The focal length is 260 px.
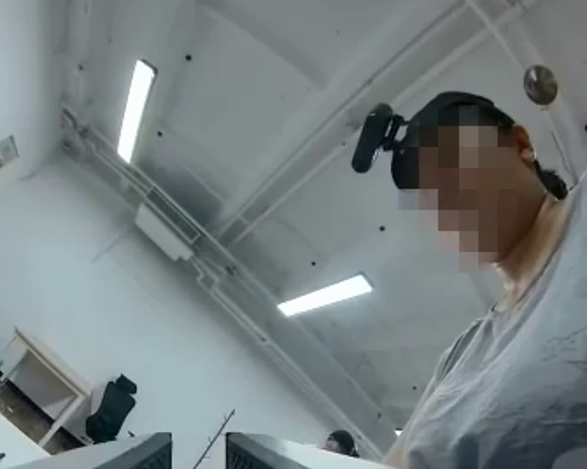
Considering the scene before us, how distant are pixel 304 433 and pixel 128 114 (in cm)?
452.8

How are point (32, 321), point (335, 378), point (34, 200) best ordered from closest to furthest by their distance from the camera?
point (32, 321), point (34, 200), point (335, 378)

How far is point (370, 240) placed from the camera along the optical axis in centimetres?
272.6

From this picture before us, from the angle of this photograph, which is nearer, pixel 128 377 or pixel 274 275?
pixel 128 377

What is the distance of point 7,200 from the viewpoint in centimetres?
212.3

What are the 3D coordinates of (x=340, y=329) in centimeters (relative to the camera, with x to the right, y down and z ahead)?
(71.7, 130.8, 371.3)

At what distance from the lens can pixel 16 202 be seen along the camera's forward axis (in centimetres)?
219.6

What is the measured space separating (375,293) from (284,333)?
1.374m

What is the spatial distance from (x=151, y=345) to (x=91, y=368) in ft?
2.485

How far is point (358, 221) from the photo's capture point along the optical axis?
2.657 m

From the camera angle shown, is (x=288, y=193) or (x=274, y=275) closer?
(x=288, y=193)

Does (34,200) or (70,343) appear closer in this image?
(70,343)

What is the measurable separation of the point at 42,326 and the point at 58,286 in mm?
515

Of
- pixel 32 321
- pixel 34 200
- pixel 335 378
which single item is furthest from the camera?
pixel 335 378

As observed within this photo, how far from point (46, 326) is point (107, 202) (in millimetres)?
1821

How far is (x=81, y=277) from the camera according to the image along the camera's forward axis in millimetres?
2387

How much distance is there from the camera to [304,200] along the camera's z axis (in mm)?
2736

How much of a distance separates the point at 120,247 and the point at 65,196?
104.4 centimetres

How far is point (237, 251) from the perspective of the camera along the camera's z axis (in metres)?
3.550

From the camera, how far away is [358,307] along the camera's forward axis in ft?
10.885

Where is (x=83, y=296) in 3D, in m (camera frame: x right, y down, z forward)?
(-2.347, 0.612, 2.309)

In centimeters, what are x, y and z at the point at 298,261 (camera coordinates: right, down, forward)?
(6.9, 32.0, 326.8)

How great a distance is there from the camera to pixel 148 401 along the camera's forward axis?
2.251 m
